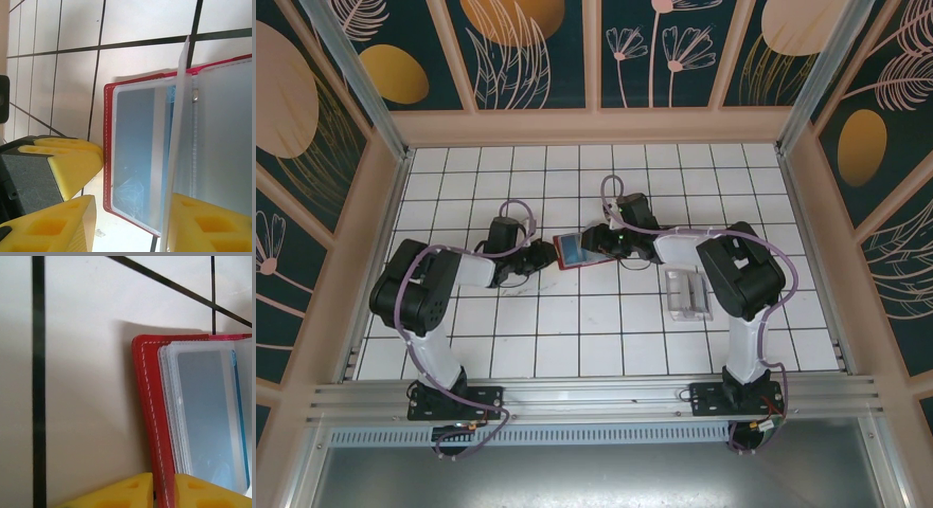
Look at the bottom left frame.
Input: Identify whether the pale grey-blue credit card @ (205, 415) is left or right of the gripper in the image.
Output: Right
Input: For the pale grey-blue credit card @ (205, 415), give the up-or-down offset from the gripper's boresight in the wrist image.
Output: Up: 1.5 cm
Input: if the hand moves 1 cm straight ahead, does it still fall short of the pale grey-blue credit card @ (205, 415)
Return a boolean.
Output: True
